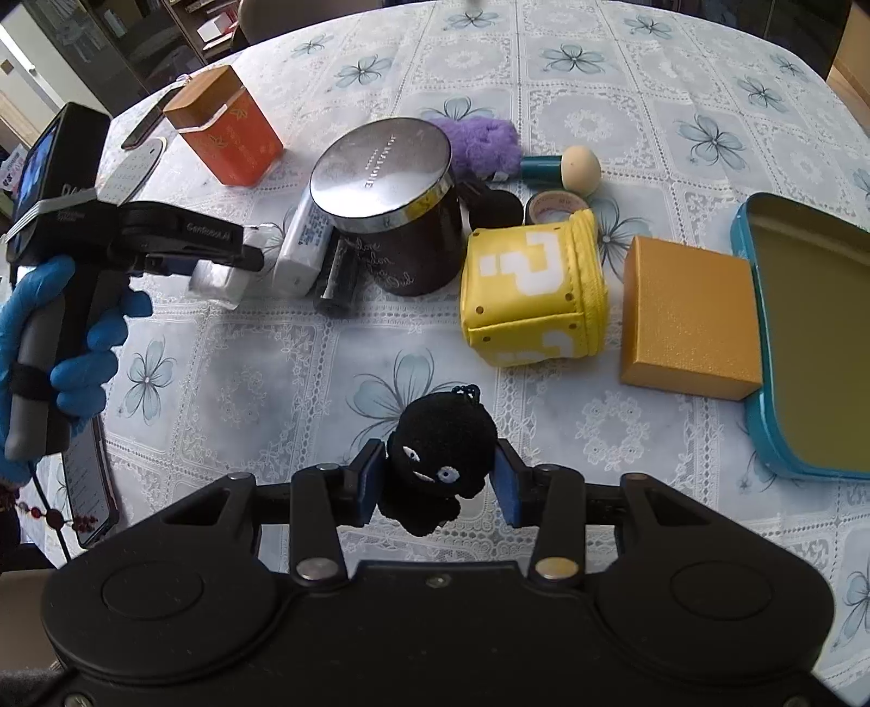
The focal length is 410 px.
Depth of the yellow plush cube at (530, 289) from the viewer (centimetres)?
About 19.4 cm

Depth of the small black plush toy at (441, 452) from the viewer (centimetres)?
About 12.2 cm

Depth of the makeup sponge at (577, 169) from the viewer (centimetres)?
About 26.6 cm

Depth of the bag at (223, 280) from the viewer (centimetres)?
About 26.3 cm

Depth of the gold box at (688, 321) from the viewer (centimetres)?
About 20.7 cm

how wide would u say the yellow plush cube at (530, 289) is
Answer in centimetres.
About 7.5 cm

